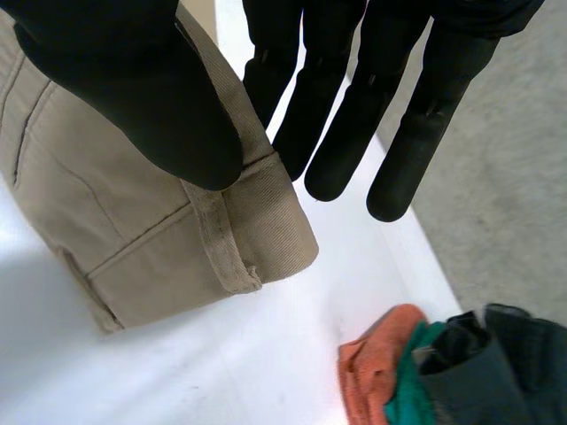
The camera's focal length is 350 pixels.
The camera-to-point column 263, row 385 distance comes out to 32.5 centimetres.
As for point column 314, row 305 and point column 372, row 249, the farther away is point column 372, row 249.
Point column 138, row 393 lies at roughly 25.1 centimetres from the camera.
